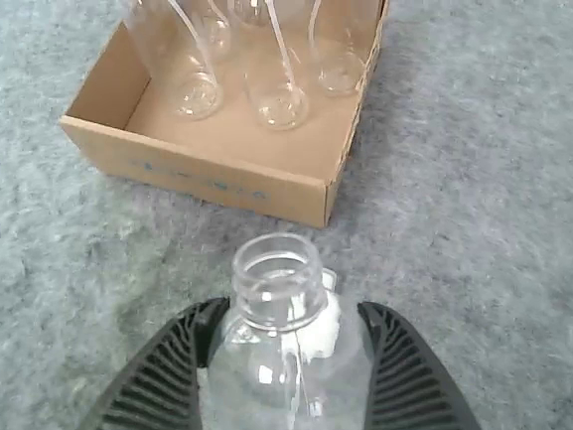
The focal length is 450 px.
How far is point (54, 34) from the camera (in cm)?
36.6
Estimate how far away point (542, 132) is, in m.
0.301
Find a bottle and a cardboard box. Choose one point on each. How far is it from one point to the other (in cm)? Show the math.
Bottle: at (169, 39), depth ≈ 33.6 cm
Cardboard box: at (221, 158), depth ≈ 23.3 cm
Difference across the image ≈ 12.3 cm
Depth difference = 33.6 - 23.3 = 10.3 cm
Distance = √(difference across the image² + depth difference²) = √(12.3² + 10.3²) = 16.0 cm
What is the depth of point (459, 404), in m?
0.090
